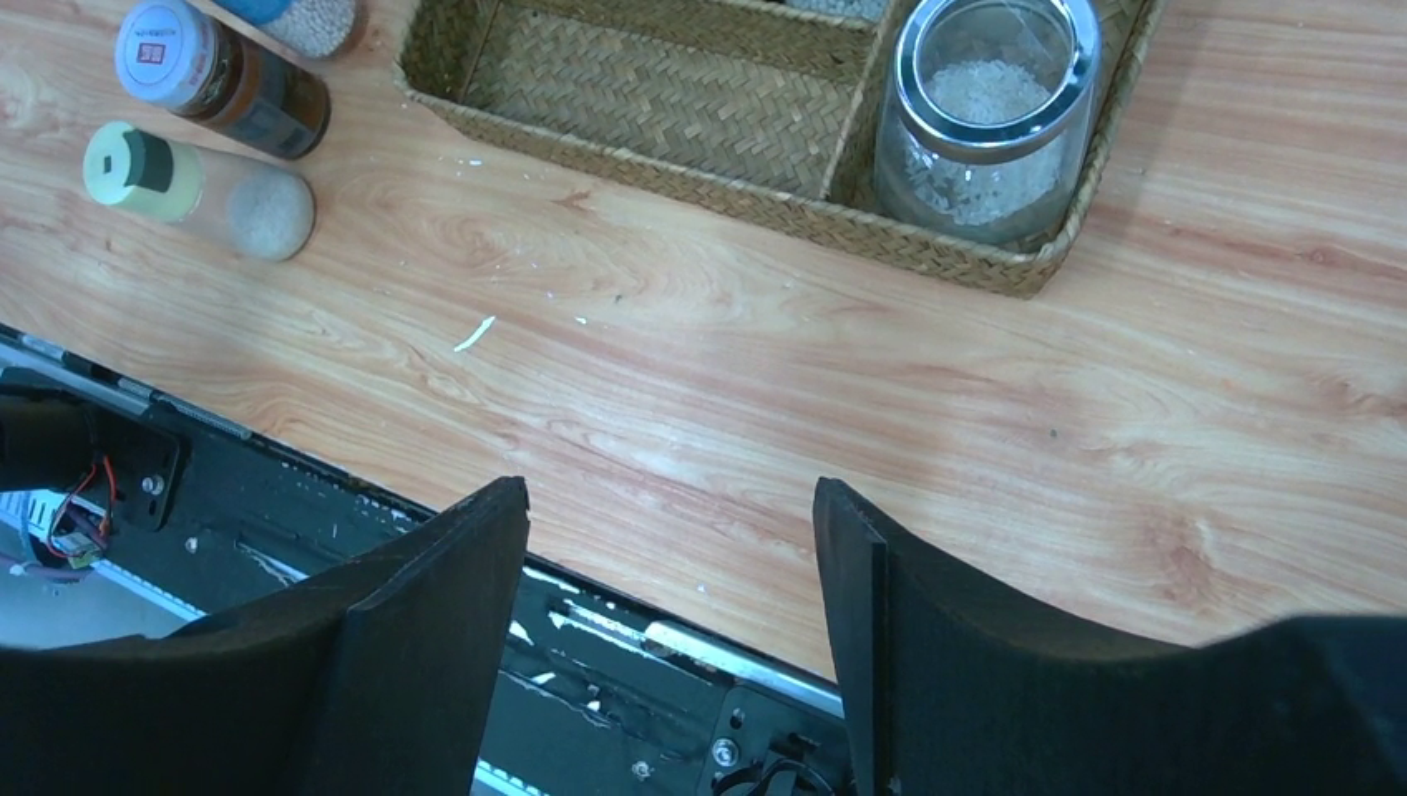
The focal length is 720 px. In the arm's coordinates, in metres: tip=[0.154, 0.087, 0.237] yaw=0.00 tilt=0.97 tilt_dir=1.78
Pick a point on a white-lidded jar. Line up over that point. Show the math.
White-lidded jar: at (221, 194)
Going straight down, the gripper lands at: (817, 463)
Error right in the image: about -0.339 m
Error up in the image: about 0.157 m
Image right, in the arm's axes = (cos(yaw), sin(yaw)) = (cos(0.00), sin(0.00)) = (1.000, 0.000)
Image up, in the arm's axes = (-sin(yaw), cos(yaw)) = (0.000, 1.000)
Move = error right * image right + error up * image up = -0.339 * (1.000, 0.000) + 0.157 * (0.000, 1.000) = (-0.339, 0.157) m
Goal = tip + move = (0.154, 0.087) + (-0.339, 0.157) = (-0.185, 0.244) m
Length of the move = sqrt((-0.339)^2 + 0.157^2) = 0.374 m
Lined up before the move (within 0.02 m)? 0.374 >= 0.02, so no
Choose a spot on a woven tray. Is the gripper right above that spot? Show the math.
Woven tray: at (705, 100)
Going straight down, the gripper lands at: (817, 463)
Error right in the image: about -0.058 m
Error up in the image: about 0.200 m
Image right, in the arm's axes = (cos(yaw), sin(yaw)) = (cos(0.00), sin(0.00)) = (1.000, 0.000)
Image up, in the arm's axes = (-sin(yaw), cos(yaw)) = (0.000, 1.000)
Move = error right * image right + error up * image up = -0.058 * (1.000, 0.000) + 0.200 * (0.000, 1.000) = (-0.058, 0.200) m
Goal = tip + move = (0.154, 0.087) + (-0.058, 0.200) = (0.096, 0.287) m
Length of the move = sqrt((-0.058)^2 + 0.200^2) = 0.208 m
Lined up (within 0.02 m)? 0.208 >= 0.02, so no
